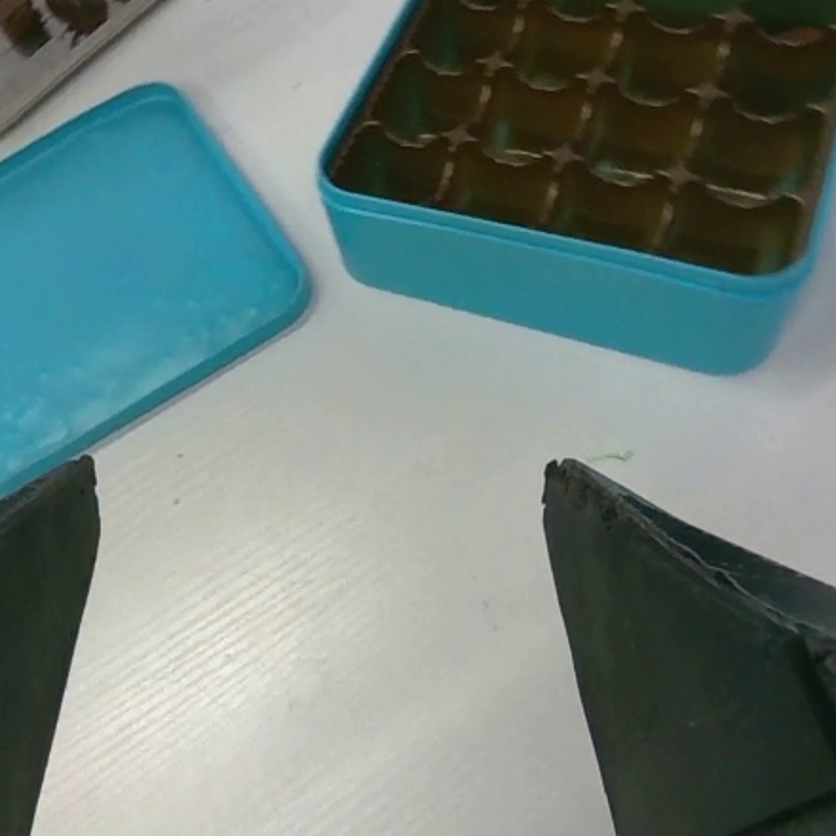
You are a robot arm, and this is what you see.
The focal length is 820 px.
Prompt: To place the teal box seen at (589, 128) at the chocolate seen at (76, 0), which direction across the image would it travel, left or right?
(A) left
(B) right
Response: (A) left

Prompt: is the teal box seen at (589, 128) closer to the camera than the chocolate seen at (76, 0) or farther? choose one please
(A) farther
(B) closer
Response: (B) closer

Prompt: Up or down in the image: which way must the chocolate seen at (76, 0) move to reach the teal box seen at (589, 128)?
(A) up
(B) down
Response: (B) down

